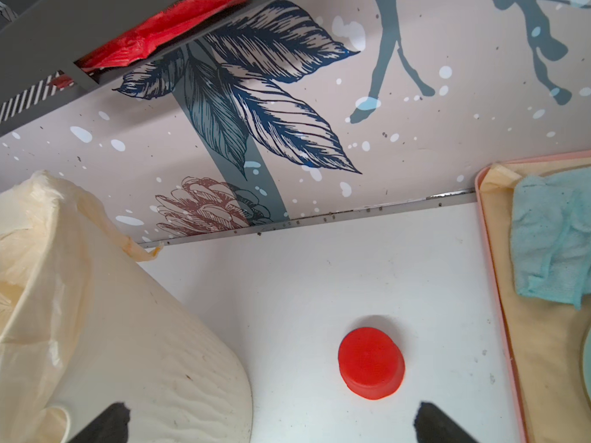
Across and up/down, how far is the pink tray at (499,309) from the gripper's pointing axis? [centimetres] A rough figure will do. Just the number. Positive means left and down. -24, 10
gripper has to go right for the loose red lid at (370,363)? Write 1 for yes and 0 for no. 1
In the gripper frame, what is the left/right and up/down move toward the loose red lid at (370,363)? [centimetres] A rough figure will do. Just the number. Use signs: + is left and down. -11, 16
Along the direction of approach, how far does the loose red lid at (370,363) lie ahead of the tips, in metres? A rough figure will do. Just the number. 0.17
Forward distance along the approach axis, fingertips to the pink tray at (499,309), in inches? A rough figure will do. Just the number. 8
